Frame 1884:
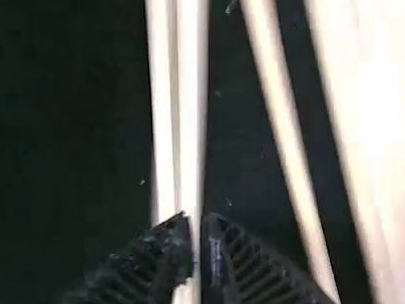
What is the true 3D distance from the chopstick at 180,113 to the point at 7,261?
around 0.080m
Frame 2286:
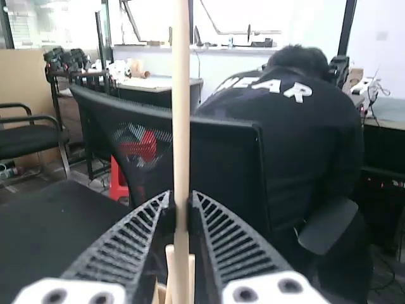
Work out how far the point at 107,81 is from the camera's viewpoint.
around 2.166m
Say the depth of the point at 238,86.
around 0.788m
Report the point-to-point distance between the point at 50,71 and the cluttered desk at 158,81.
around 0.748m
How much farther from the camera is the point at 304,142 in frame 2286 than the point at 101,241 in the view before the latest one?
0.514m
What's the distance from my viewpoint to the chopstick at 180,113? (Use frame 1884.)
around 0.152m
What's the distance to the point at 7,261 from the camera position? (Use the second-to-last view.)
around 0.161m
